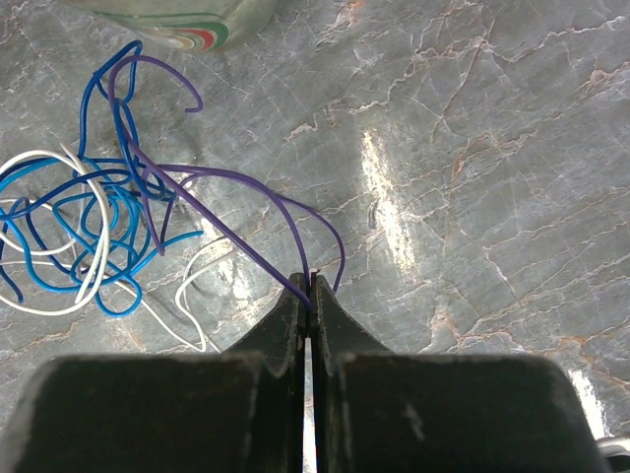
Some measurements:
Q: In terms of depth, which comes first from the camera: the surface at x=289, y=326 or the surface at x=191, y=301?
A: The surface at x=289, y=326, I think.
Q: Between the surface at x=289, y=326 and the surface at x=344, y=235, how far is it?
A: Close to 0.105 m.
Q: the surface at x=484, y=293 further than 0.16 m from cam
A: yes
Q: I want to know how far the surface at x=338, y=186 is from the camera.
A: Depth: 0.187 m.
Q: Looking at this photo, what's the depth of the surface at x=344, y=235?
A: It's 0.194 m away.
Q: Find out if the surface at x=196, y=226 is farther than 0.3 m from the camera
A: no
